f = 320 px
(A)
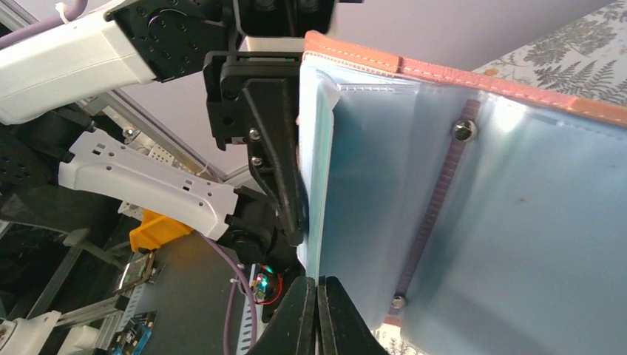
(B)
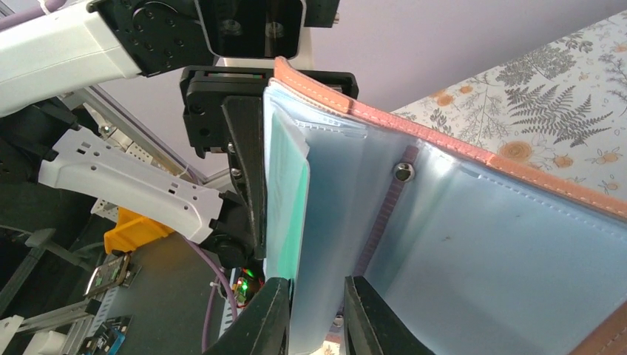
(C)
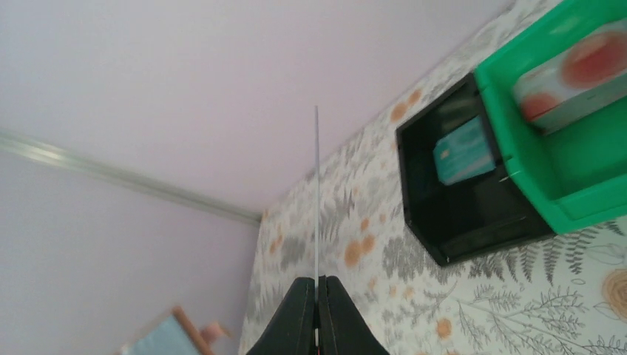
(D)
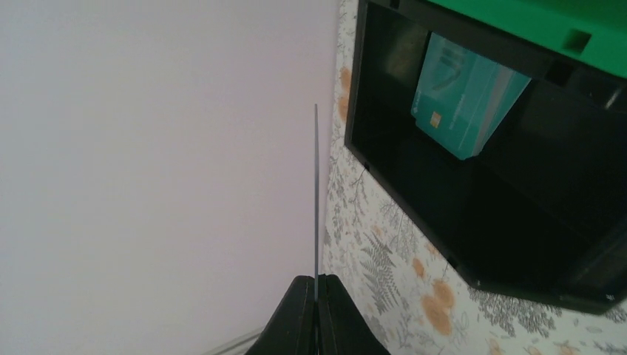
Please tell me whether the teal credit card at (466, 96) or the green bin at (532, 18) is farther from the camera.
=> teal credit card
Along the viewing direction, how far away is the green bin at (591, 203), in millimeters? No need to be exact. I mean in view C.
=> 243
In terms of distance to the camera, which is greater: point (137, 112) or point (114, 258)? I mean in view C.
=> point (114, 258)
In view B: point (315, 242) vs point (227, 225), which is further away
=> point (227, 225)
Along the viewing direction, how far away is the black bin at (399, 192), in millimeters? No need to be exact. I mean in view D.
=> 209
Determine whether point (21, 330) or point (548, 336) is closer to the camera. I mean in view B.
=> point (548, 336)
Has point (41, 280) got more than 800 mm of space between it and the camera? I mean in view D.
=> No
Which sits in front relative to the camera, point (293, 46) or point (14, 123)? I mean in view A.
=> point (293, 46)
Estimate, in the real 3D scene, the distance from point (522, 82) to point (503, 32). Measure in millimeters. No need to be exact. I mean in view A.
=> 124
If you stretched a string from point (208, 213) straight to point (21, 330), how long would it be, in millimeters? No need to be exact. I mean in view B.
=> 772
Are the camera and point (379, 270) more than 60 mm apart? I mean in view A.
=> Yes
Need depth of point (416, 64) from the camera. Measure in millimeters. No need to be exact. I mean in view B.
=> 600
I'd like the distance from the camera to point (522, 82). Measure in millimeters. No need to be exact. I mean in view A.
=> 482
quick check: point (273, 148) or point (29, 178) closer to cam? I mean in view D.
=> point (29, 178)
